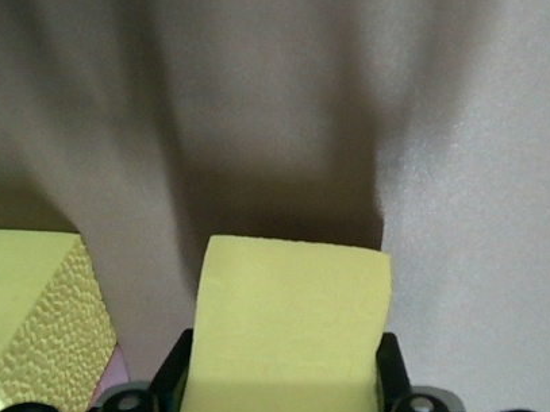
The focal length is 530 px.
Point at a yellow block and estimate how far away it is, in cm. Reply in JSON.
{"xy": [292, 312], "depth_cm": 14.3}
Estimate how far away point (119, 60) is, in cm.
14.5
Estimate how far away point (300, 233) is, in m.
0.177
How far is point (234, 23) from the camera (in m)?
0.137
